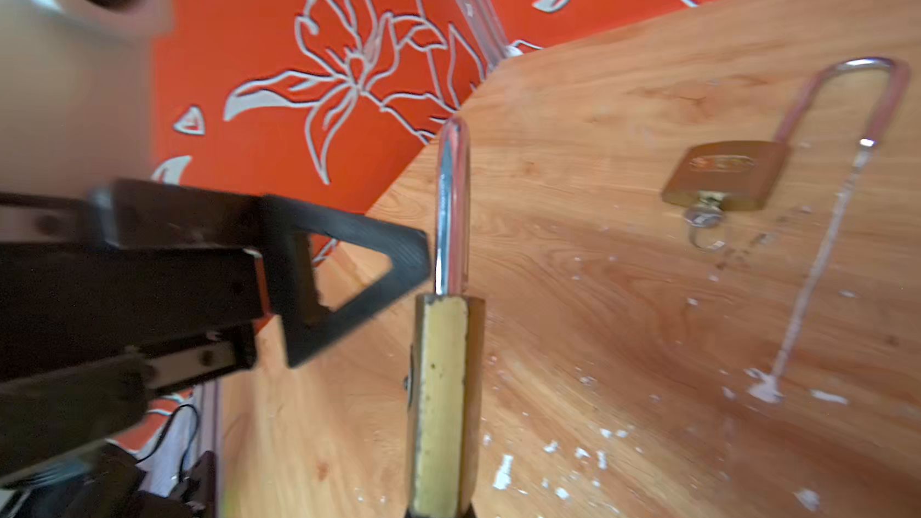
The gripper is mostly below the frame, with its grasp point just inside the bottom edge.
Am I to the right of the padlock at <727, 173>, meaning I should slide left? Nope.
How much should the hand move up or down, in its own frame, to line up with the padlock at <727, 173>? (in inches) 1.5 inches up.
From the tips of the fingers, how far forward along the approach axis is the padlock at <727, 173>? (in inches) 7.1 inches.
